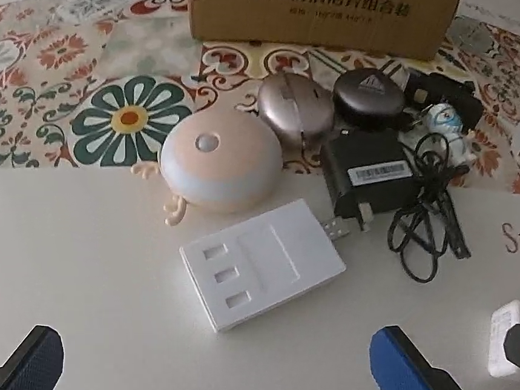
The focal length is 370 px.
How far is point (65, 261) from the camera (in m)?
0.207
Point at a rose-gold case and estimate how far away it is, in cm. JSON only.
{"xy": [296, 105], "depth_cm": 22.3}
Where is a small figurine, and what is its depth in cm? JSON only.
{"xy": [450, 127], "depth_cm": 22.5}
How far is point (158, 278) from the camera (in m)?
0.201
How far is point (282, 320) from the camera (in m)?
0.189
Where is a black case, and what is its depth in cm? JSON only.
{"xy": [368, 90], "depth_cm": 23.2}
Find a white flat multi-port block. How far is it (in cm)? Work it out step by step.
Pixel: (263, 262)
Endpoints: (197, 291), (325, 232)
Apparent span = √((325 - 197)² + (291 - 232)²) = 141 px
True span ≈ 7.5 cm
Distance = focal length · true span / apparent span = 370 · 7.5 / 141 = 19.7 cm
